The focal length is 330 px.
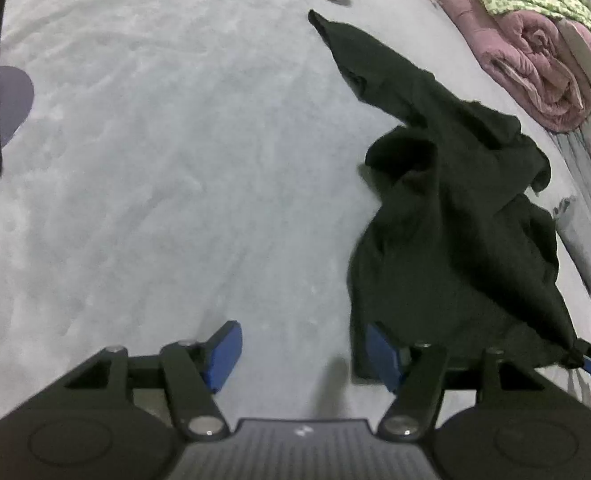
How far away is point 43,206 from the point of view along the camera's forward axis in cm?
13.4

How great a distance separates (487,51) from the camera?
0.735 meters

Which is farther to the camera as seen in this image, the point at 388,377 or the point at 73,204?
the point at 73,204

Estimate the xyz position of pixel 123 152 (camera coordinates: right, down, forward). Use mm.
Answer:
(-98, -50, 168)

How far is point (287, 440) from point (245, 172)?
6.66 inches

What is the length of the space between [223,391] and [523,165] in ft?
1.661

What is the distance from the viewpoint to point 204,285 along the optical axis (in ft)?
0.530

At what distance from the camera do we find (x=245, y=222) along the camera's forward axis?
0.618 ft

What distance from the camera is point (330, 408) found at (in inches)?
6.47

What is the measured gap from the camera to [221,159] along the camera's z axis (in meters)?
0.198

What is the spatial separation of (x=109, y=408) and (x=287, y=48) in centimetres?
32.7

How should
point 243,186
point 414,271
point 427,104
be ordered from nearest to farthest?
1. point 243,186
2. point 414,271
3. point 427,104

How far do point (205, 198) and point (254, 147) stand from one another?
0.182 ft

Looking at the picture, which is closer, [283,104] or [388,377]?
[388,377]

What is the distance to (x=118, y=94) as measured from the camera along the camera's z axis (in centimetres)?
18.1

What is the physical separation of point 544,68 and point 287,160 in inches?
40.90

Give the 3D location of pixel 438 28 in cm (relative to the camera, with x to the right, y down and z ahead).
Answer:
(39.3, -59.6, 73.2)

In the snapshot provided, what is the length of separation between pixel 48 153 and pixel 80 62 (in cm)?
8.4

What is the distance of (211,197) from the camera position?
184 mm

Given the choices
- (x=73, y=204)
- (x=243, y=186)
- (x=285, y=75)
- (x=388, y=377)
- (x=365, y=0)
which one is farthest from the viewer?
(x=365, y=0)

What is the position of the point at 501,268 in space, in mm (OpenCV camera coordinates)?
(193, 26, 269)

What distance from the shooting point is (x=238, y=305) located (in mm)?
166

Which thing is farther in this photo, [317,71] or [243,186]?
[317,71]
